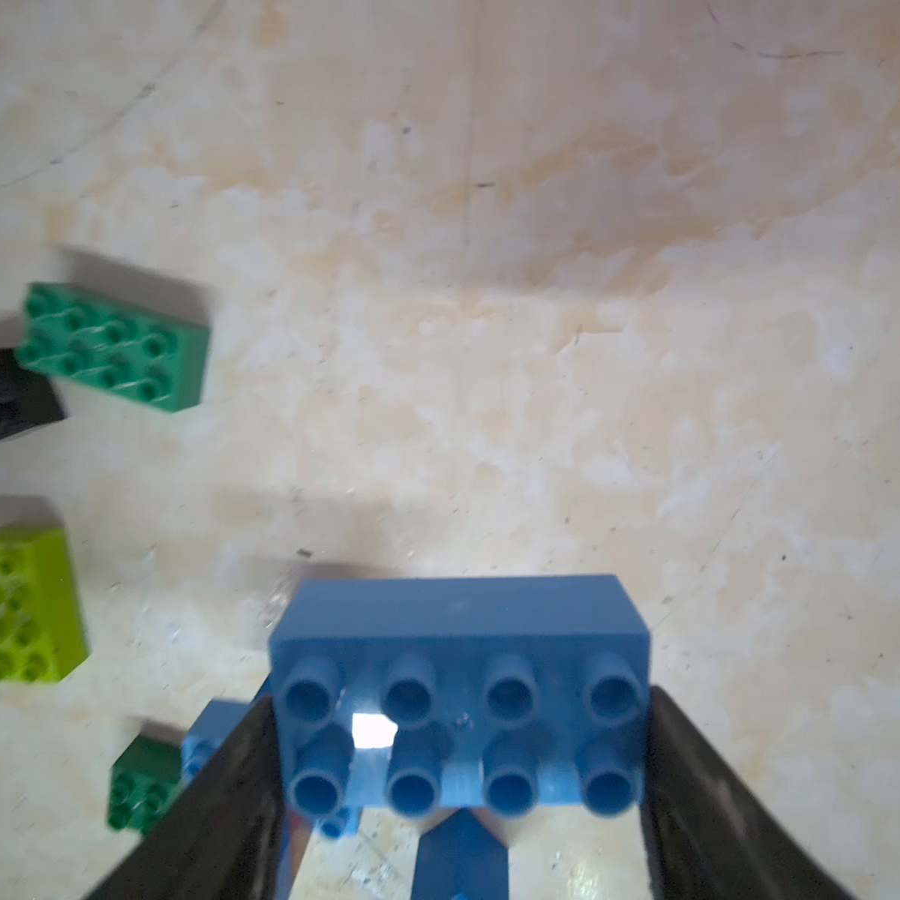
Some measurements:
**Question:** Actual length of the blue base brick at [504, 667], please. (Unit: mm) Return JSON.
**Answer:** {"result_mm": 59}

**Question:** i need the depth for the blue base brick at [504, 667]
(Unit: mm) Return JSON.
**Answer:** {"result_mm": 80}

